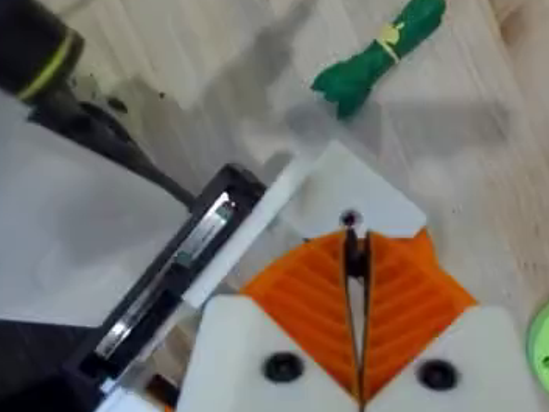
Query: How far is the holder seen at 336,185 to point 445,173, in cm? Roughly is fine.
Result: 19 cm
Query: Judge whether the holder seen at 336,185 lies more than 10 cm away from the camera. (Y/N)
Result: Y.
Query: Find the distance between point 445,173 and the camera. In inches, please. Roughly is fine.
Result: Point 445,173 sits about 16 in away.
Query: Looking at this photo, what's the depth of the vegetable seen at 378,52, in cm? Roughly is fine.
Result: 37 cm from the camera.
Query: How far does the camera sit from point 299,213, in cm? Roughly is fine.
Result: I'd estimate 23 cm.
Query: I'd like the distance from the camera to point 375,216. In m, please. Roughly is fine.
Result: Maybe 0.23 m.
